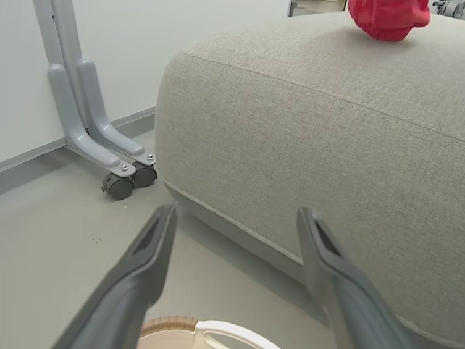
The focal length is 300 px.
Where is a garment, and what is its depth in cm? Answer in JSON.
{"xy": [388, 9], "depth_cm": 35.4}
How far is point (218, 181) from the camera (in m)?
0.440
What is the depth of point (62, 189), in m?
0.667
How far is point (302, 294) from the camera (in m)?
0.507
